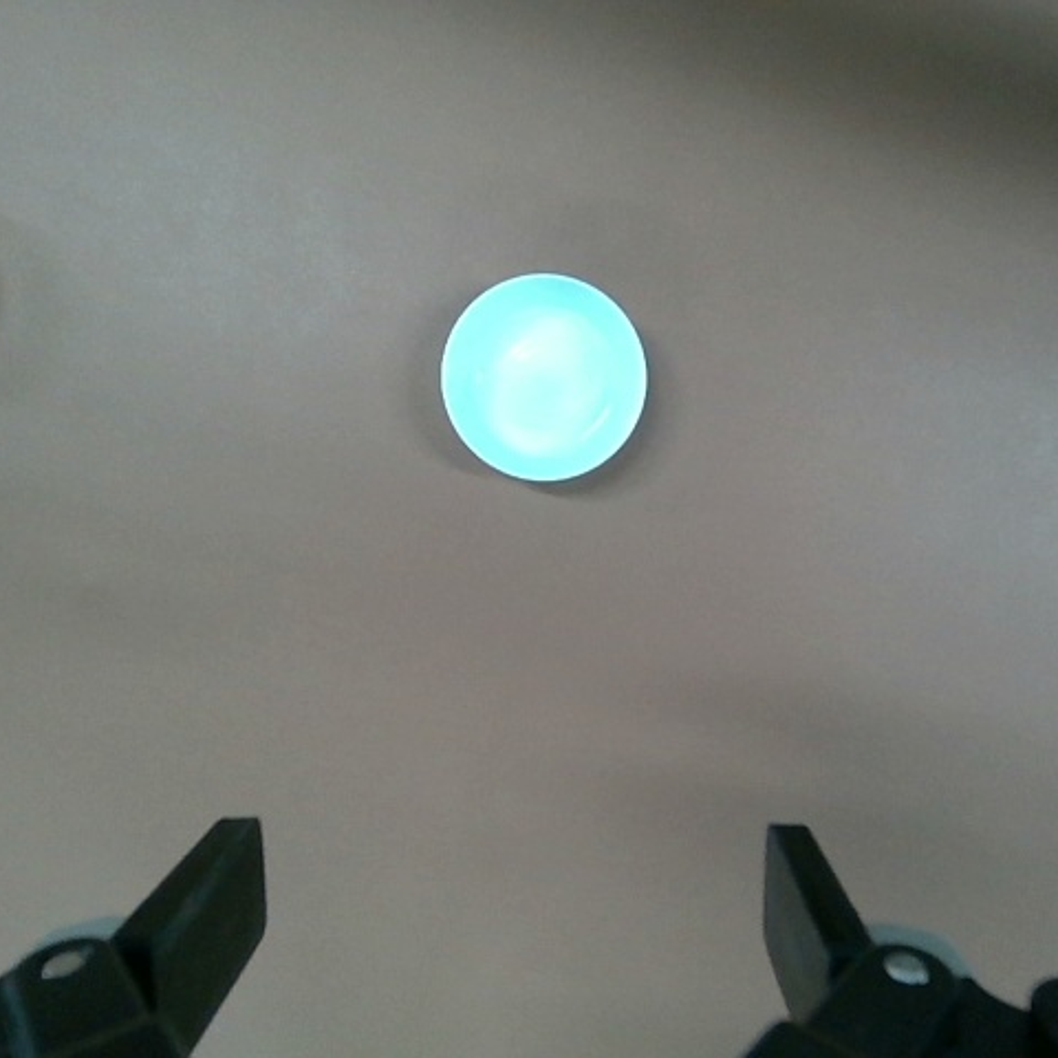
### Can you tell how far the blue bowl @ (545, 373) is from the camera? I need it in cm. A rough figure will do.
It's roughly 53 centimeters from the lens.

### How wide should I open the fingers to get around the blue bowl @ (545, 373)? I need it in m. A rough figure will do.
I'd put it at 0.12 meters.

